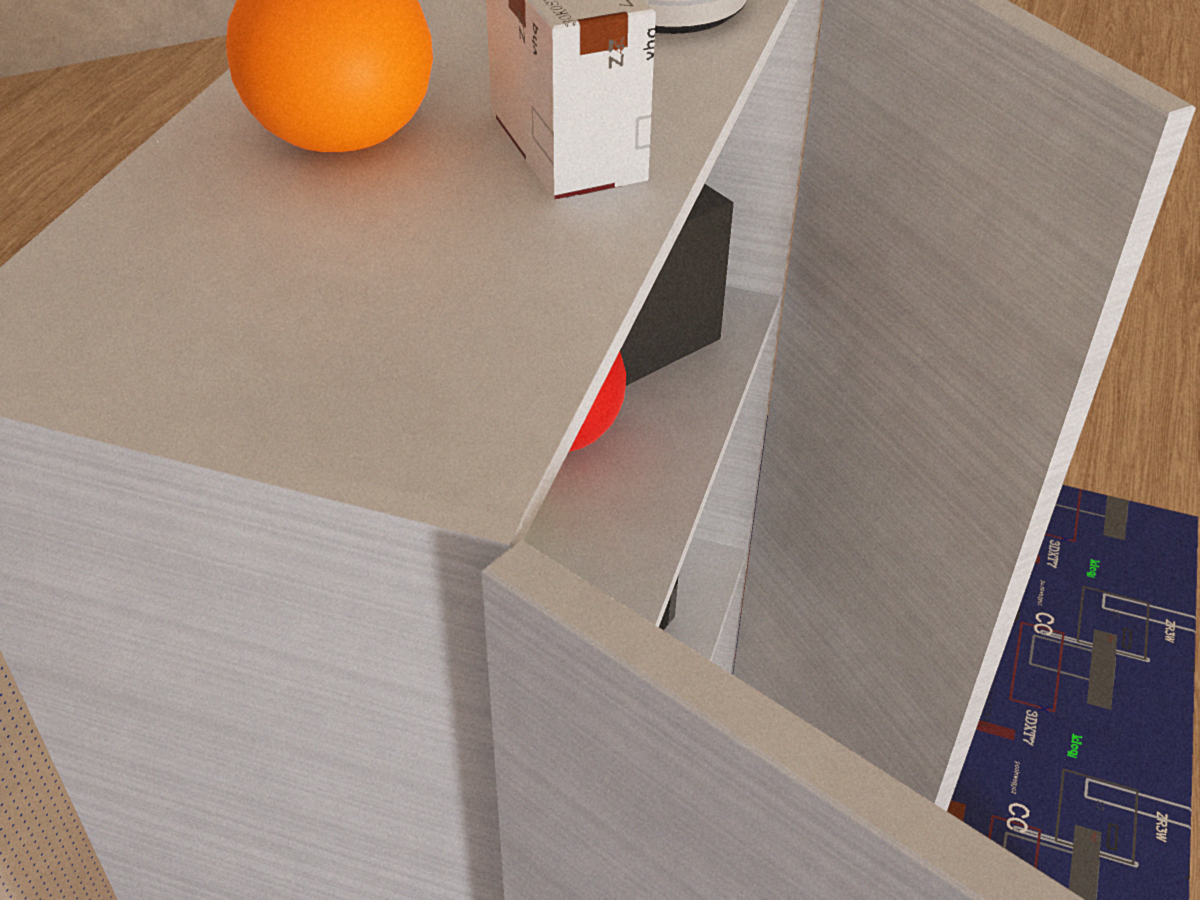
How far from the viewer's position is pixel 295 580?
0.359 meters

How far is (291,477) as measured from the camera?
0.337 metres

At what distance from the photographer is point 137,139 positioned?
3.283 meters

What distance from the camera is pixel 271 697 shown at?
404 mm

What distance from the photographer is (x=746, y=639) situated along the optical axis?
0.966 metres

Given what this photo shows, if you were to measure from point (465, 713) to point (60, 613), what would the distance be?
0.137 m

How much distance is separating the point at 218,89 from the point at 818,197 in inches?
13.23

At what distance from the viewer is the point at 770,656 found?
3.080 ft

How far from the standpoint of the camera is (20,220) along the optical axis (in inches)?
118.50

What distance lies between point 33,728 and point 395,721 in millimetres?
725

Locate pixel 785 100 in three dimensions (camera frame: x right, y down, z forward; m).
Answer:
(0.096, -0.181, 0.681)

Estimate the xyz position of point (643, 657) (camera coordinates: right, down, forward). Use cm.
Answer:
(1.0, 4.7, 29.6)

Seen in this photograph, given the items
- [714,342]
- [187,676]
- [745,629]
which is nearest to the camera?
[187,676]

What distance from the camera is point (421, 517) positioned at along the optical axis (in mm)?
327

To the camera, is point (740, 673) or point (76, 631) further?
point (740, 673)

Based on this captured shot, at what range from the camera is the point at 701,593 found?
0.880 metres

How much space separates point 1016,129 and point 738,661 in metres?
0.531

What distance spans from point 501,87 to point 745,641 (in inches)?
23.40

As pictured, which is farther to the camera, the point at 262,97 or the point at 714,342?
the point at 714,342

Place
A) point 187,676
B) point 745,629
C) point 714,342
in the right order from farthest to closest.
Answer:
point 745,629, point 714,342, point 187,676

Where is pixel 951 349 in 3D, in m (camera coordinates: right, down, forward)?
(0.172, -0.049, 0.643)

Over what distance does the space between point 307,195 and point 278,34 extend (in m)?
0.052
